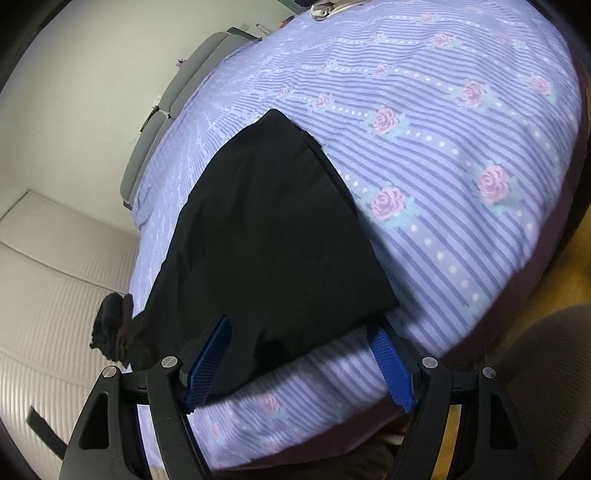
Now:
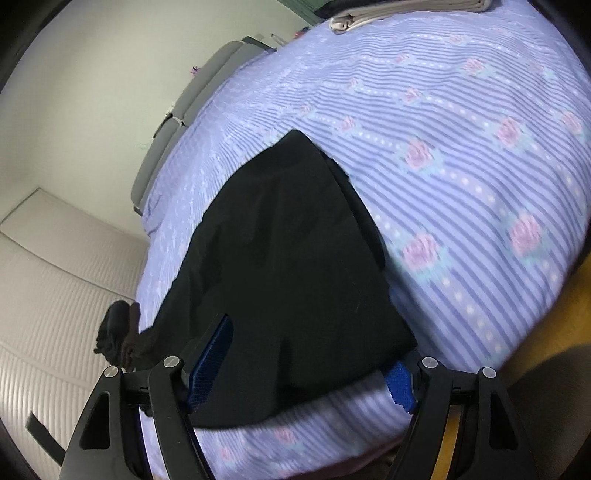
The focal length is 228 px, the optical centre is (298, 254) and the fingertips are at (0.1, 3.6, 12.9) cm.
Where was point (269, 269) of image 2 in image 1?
[247, 234]
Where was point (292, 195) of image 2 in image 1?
[268, 165]
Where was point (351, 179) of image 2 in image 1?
[323, 147]
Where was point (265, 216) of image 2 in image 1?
[243, 186]
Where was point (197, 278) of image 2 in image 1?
[183, 255]
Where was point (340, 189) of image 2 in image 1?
[314, 156]
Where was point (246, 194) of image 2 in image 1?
[227, 169]
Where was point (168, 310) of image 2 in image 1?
[158, 293]
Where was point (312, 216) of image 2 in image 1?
[286, 181]
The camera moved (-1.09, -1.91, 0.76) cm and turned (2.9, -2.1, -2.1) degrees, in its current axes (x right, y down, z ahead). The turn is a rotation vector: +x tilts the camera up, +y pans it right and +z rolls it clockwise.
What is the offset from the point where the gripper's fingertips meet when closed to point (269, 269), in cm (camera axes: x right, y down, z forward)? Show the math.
In image 1: (247, 234)
Lens distortion: small
Without the rotation = (247, 234) rotated by (-2.9, 2.1, 2.1) degrees = (256, 244)
Parallax in y = 244 − 269 = -25 px
Pixels from centre = 244 − 254 = -10 px
Depth = (focal length × move down − pixels from centre × move ahead) ÷ parallax = (228 × (-1.91) − (-10) × 0.76) ÷ (-25) = (-435.48 − (-7.6)) ÷ (-25) = -427.88 ÷ (-25) = 17.1 cm
Right of the camera = (x − centre x) × depth ÷ focal length = (269 − 298) × 17.1 ÷ 228 = -2.2 cm
Down from the camera = (y − centre y) × depth ÷ focal length = (269 − 254) × 17.1 ÷ 228 = 1.1 cm
Offset = (right, down, depth) − fingertips = (-2.2, 1.1, 17.1) − (0.1, 3.6, 12.9) = (-2.3, -2.5, 4.2) cm
Would the fingertips close on that exact spot? no
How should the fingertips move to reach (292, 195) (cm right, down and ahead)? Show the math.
In image 1: (268, 165)
Lens distortion: too large to triangulate
Estimated depth ≈ 17.5 cm
Right of the camera = (x − centre x) × depth ÷ focal length = (292 − 298) × 17.5 ÷ 228 = -0.5 cm
Down from the camera = (y − centre y) × depth ÷ focal length = (195 − 254) × 17.5 ÷ 228 = -4.5 cm
Offset = (right, down, depth) − fingertips = (-0.5, -4.5, 17.5) − (0.1, 3.6, 12.9) = (-0.6, -8.1, 4.6) cm
Would the fingertips close on that exact spot? no
